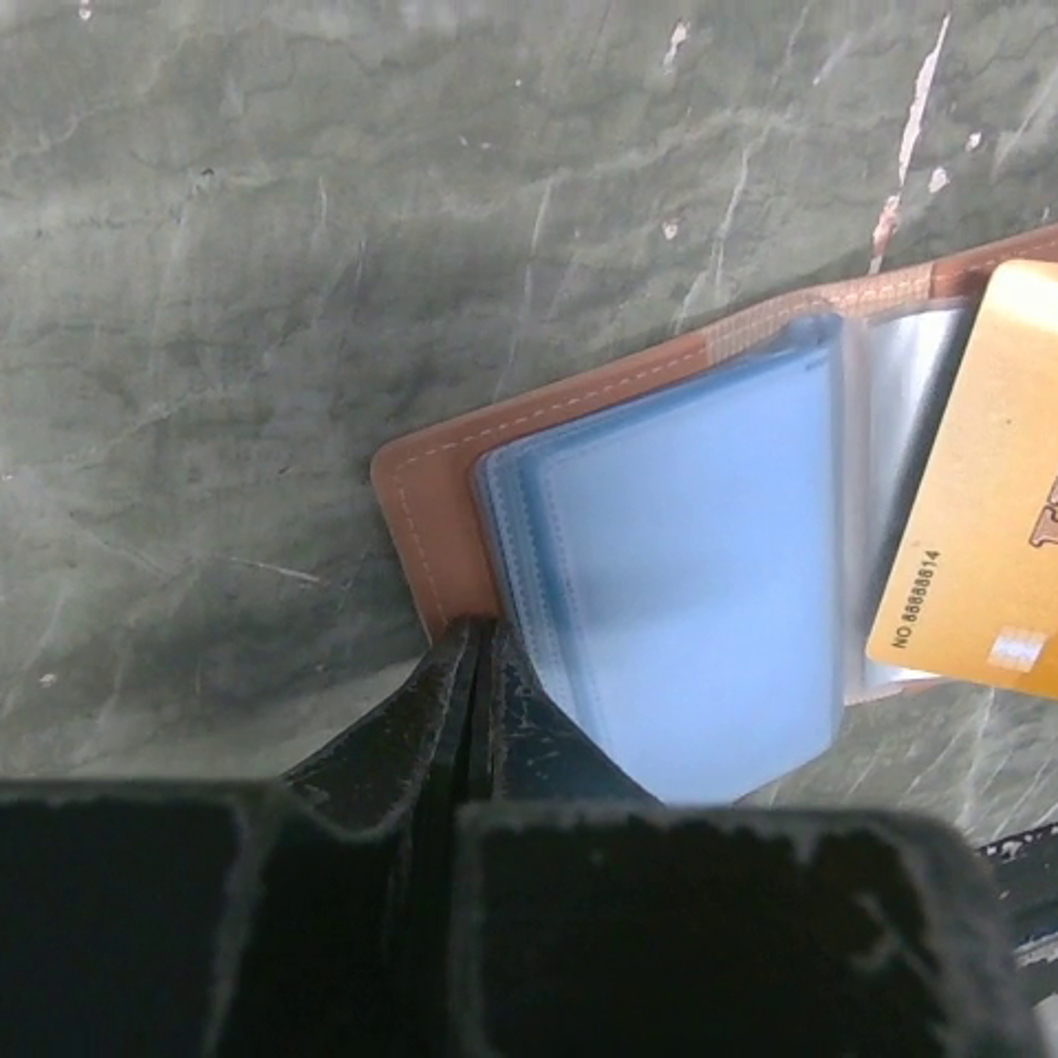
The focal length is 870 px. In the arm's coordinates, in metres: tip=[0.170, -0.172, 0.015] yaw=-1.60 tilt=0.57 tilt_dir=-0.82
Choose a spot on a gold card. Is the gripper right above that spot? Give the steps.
Gold card: at (1041, 519)
Going straight down, the gripper lands at: (507, 616)
Offset right in the picture ~ 0.092 m
Offset up in the picture ~ 0.016 m
Picture right, in the arm's axes = (cos(yaw), sin(yaw)) = (cos(-1.60), sin(-1.60)) = (-0.029, -1.000)
Picture up, in the arm's axes = (-sin(yaw), cos(yaw)) = (1.000, -0.029)
Move = offset right * picture right + offset up * picture up = 0.092 * (-0.029, -1.000) + 0.016 * (1.000, -0.029) = (0.013, -0.092) m
Target = tip + move = (0.170, -0.172) + (0.013, -0.092) = (0.183, -0.264) m
Distance to move = sqrt(0.013**2 + (-0.092)**2) = 0.093 m
Lined up (within 0.02 m)? 0.093 >= 0.02, so no
